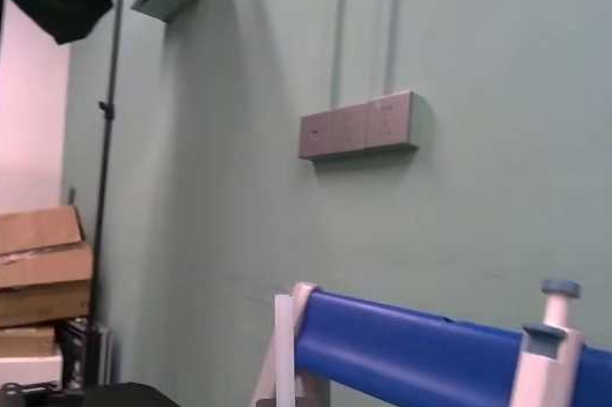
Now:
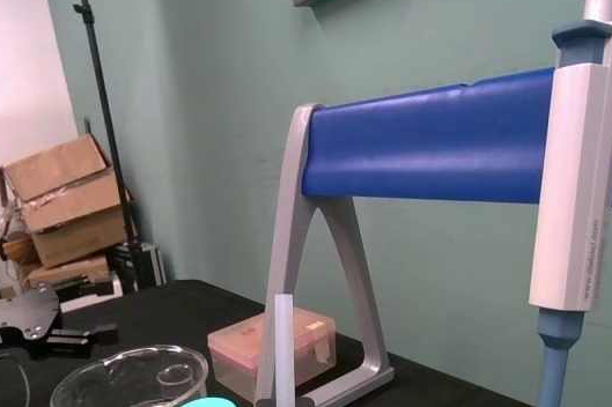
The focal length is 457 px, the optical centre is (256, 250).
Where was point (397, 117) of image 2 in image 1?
[386, 326]
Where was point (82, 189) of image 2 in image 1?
[51, 256]
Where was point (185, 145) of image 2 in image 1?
[166, 241]
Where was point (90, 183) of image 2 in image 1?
[61, 253]
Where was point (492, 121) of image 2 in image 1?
[466, 361]
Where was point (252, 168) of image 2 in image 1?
[227, 282]
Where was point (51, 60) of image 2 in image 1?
[55, 127]
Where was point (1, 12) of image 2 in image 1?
[22, 75]
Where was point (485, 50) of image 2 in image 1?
[455, 243]
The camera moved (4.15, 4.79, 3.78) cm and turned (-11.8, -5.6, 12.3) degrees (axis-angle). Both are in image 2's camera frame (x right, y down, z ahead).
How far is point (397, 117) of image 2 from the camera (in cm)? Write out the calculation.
In image 1: (386, 326)
Lens distortion: small
With the camera's turn undone = (386, 326) rotated by (11.8, 5.6, -12.3) degrees = (438, 198)
Parallax in y = 198 - 117 = 81 px
Pixels from centre = 198 - 250 = -52 px
Depth = (focal length × move down - pixels from centre × move ahead) / parallax = (457 × 4.79 - (-52) × 3.78) / 81 = (2189.03 - (-196.56)) / 81 = 2385.59 / 81 = 29.5 cm
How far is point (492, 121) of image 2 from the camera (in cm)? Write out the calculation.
In image 1: (466, 361)
Lens distortion: small
With the camera's turn undone = (466, 361) rotated by (11.8, 5.6, -12.3) degrees = (528, 215)
Parallax in y = 215 - 121 = 94 px
Pixels from centre = 215 - 250 = -35 px
Depth = (focal length × move down - pixels from centre × move ahead) / parallax = (457 × 4.79 - (-35) × 3.78) / 94 = (2189.03 - (-132.3)) / 94 = 2321.33 / 94 = 24.7 cm
